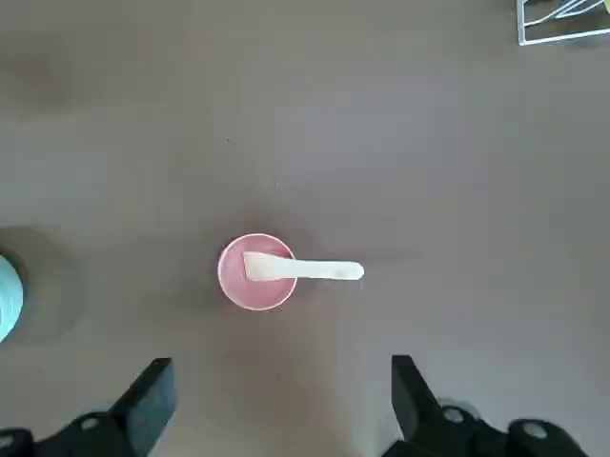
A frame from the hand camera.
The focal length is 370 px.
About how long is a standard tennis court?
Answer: A standard tennis court is about 24 metres (78 feet) long.
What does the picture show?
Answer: It shows a robot gripper's view of a tabletop with a small round container and a pale utensil lying across it.
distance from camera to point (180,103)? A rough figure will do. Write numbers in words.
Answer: five hundred seventy millimetres
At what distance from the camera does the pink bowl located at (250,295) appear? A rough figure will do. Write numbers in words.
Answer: five hundred eighty-one millimetres
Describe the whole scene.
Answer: A small pink bowl sits on a plain grey-brown surface with a white, flat-ended utensil resting across it. Part of a light blue round object shows at the left edge, and part of a white wire rack is in the top right corner. Two black gripper parts reach in from the bottom.
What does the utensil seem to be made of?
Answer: It looks like it is made of white plastic.
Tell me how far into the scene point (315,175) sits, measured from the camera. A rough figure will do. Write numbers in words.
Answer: five hundred ninety-one millimetres
